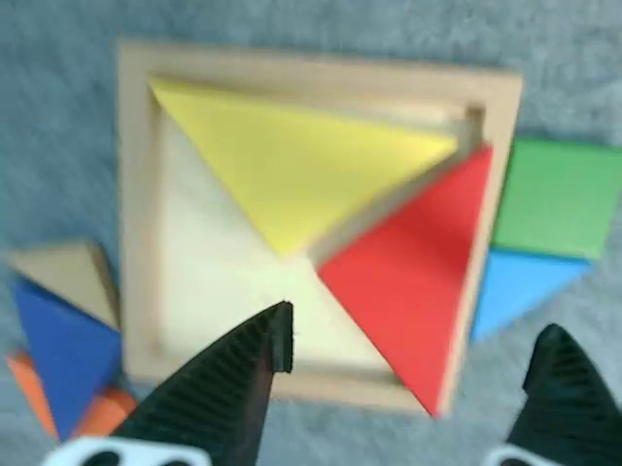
Judge whether the yellow triangle near <292, 165> lies more than 6 cm away from the camera. (Y/N)
Y
the depth at the spot at <540, 152> in centimeters? No need to be exact.
13 cm
I'd like the distance from the camera to the green square near <554, 198>. Report lengths in centimeters. No need to be exact.
14 cm
Camera distance of the spot at <21, 367> in centimeters? No need to be exact.
17 cm
What distance separates the light-blue triangle near <521, 285> from the camera in centimeters? No need to be exact.
14 cm
